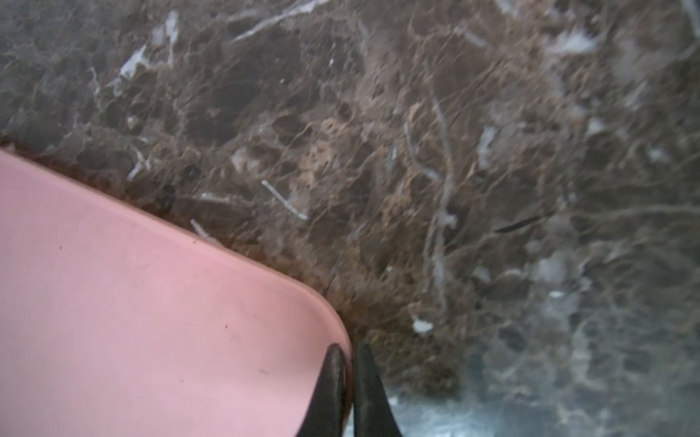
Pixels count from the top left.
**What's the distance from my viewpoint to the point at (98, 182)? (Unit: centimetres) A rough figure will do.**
13cm

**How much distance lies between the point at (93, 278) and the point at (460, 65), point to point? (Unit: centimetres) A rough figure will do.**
20cm

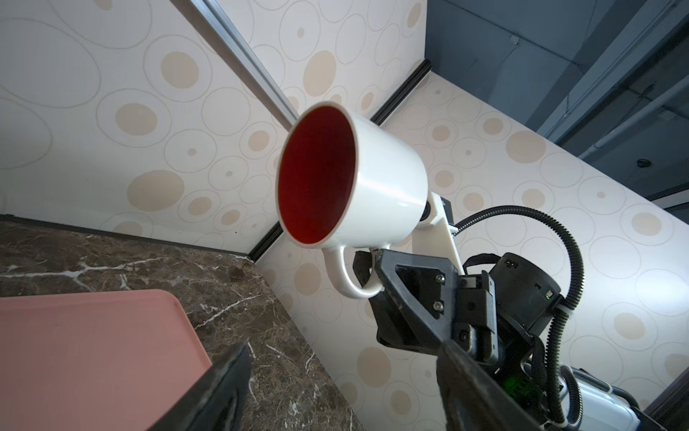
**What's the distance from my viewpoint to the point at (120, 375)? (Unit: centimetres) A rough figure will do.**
32cm

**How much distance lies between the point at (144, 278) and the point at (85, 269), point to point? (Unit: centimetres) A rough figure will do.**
9cm

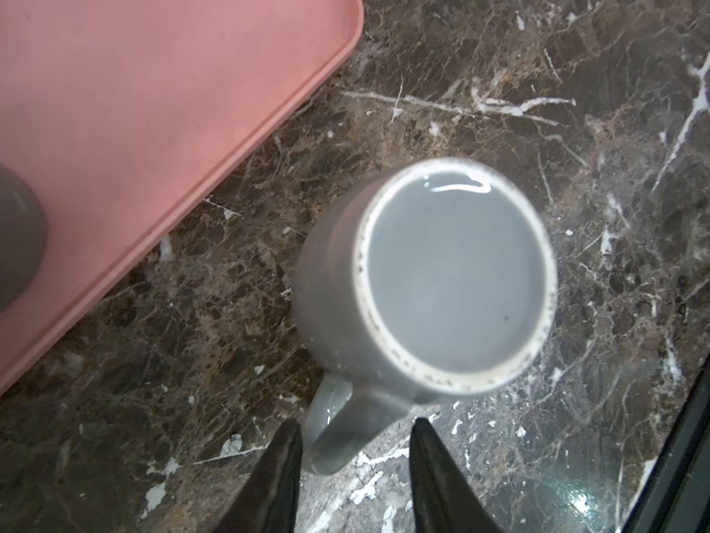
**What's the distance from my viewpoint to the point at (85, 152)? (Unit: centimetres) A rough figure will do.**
15cm

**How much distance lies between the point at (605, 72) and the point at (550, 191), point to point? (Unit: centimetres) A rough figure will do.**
11cm

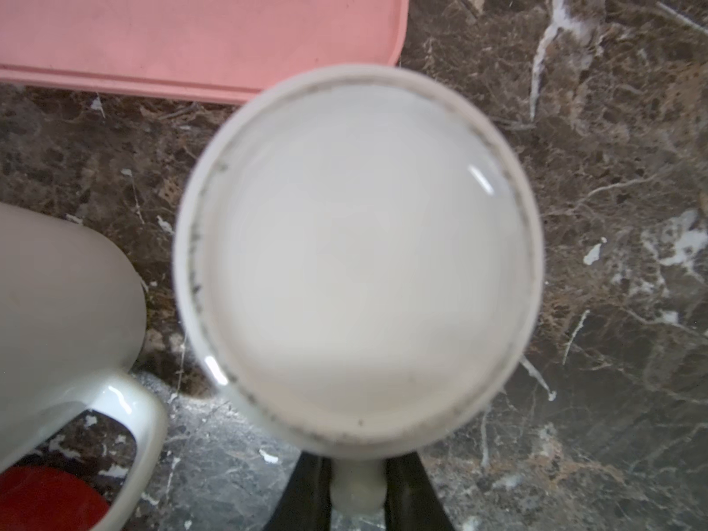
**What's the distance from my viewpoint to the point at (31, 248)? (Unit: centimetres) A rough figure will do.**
10cm

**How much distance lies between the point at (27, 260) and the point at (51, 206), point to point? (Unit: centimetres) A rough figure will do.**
7cm

